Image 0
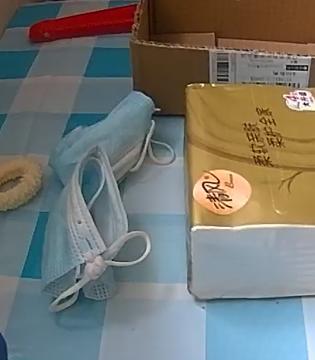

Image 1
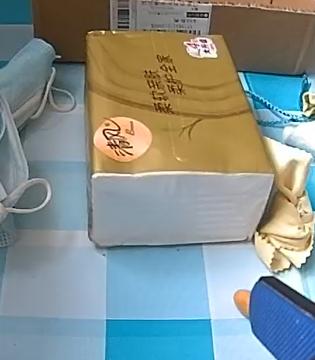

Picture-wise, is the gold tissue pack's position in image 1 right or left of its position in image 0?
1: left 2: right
1
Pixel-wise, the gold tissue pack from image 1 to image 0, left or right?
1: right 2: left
1
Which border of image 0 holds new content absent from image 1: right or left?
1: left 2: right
1
